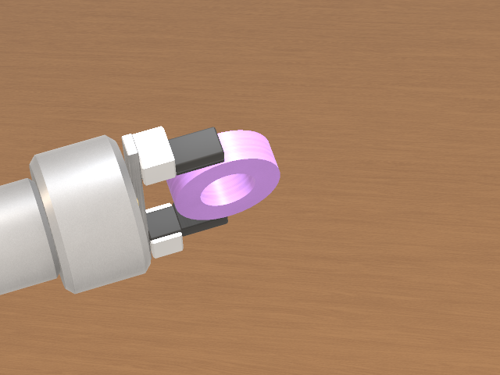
1. how far apart point (x=373, y=293) and point (x=83, y=195)
Answer in inches.
73.9
2. how far away is point (x=373, y=293) from the camera in this shot
Answer in inches.
119.2
3. quick q: point (x=44, y=244) farther from cam than point (x=349, y=243)? True or false?
false
